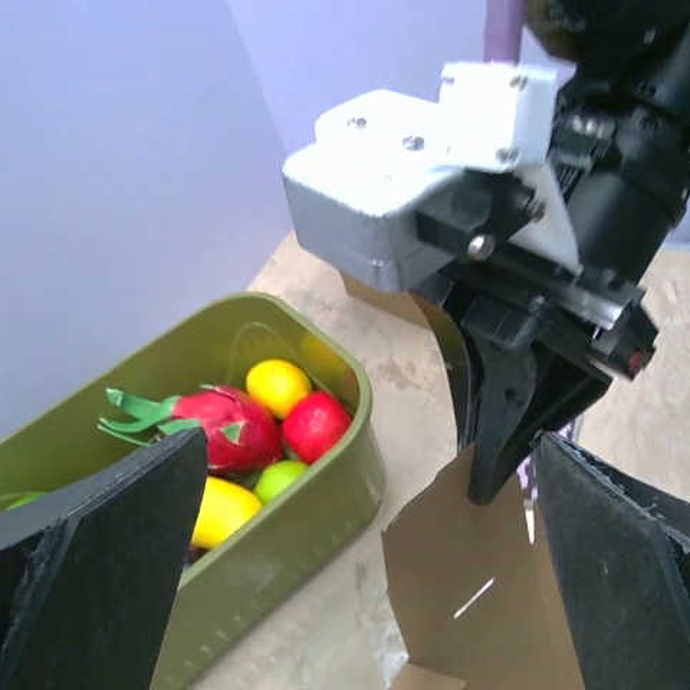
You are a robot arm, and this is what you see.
**In the photo, does the box seen at (237,582) lie right or left of the cardboard seen at (470,578)?**
left

**quick depth q: does the box seen at (237,582) need to go farther from the cam or closer to the cam to get to the cardboard seen at (470,578)?**
closer

